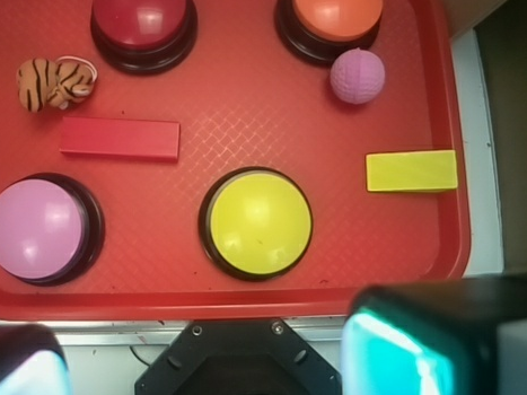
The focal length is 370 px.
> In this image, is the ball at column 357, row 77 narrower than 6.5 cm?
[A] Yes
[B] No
[A] Yes
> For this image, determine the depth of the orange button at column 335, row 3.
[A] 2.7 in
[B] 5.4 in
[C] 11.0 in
[C] 11.0 in
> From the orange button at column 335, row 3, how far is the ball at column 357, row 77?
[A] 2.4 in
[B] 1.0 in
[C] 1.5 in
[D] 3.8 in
[A] 2.4 in
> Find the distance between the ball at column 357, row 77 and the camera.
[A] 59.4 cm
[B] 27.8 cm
[B] 27.8 cm
